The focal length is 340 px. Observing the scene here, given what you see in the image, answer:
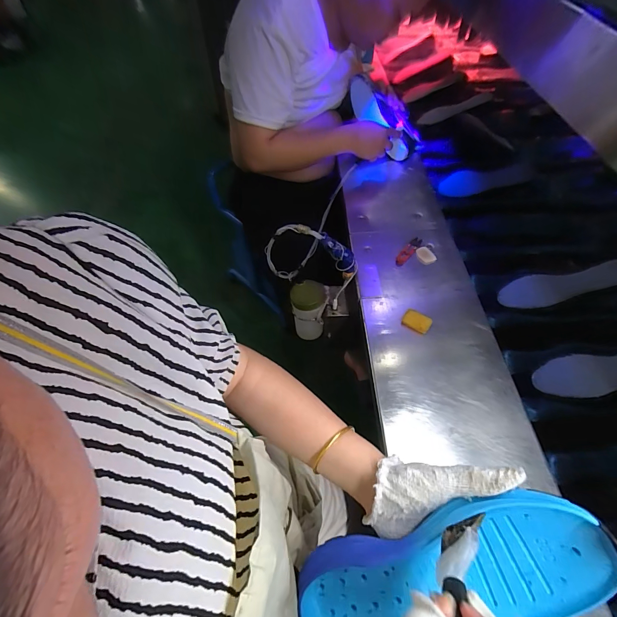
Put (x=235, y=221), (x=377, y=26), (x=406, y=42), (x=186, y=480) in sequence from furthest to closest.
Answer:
(x=406, y=42), (x=235, y=221), (x=377, y=26), (x=186, y=480)

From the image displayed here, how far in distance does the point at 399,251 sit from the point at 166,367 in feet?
2.113

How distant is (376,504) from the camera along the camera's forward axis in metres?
0.305

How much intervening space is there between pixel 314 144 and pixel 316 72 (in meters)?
0.153

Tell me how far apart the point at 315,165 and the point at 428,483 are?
80.4 centimetres

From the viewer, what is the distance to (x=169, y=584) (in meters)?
0.155

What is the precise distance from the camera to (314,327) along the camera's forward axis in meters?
0.796

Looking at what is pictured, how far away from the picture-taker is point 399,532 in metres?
0.307

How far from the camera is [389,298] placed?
2.262 feet

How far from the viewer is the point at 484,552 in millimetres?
280

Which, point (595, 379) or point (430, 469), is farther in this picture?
point (595, 379)

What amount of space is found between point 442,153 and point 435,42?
0.990m

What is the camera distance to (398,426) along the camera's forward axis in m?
0.540

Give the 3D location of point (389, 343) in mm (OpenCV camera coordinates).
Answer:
(151, 65, 632)

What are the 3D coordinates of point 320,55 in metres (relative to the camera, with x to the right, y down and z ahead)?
(0.028, -0.572, 0.765)

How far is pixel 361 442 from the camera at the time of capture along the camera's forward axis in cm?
34.3

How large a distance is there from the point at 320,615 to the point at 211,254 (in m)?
1.391

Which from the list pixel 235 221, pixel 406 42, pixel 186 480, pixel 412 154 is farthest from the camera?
pixel 406 42

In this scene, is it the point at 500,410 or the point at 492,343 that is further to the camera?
the point at 492,343

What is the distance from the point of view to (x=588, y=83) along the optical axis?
17.47 inches

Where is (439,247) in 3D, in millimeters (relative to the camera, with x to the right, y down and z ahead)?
(301, -139, 776)

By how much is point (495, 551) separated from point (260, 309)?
131.5cm

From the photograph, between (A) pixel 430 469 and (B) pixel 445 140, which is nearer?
(A) pixel 430 469
